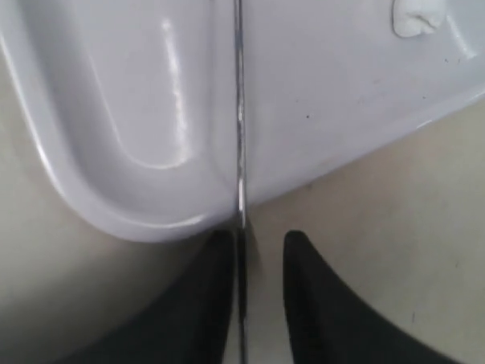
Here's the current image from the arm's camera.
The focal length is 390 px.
In the wrist camera frame, the gripper points at the skewer @ [238, 98] by going up.
The off-center distance of the skewer @ [238, 98] from the gripper centerline is 0.7 centimetres left.
The approach-axis offset between the TCP and the skewer @ [238, 98] is 2.4 centimetres.
